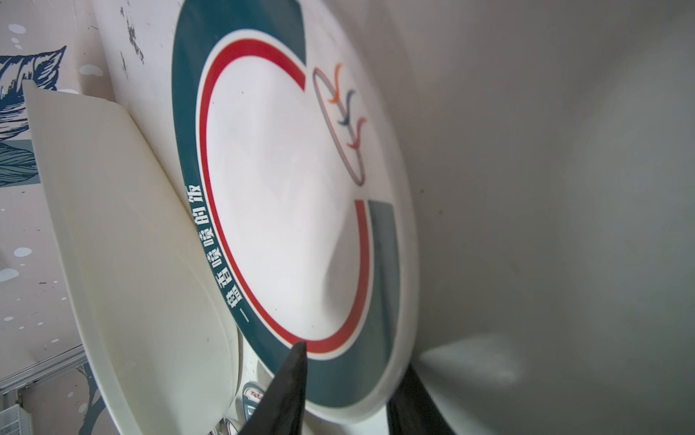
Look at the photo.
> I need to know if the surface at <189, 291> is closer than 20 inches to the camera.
yes
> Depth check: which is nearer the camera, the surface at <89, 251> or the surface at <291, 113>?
the surface at <291, 113>
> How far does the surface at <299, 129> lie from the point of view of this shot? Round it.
approx. 3 inches
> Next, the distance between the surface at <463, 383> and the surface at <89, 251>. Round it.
approx. 9 inches
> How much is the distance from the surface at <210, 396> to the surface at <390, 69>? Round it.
approx. 11 inches
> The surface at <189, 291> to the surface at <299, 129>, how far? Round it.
approx. 7 inches
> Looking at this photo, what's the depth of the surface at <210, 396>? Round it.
approx. 9 inches
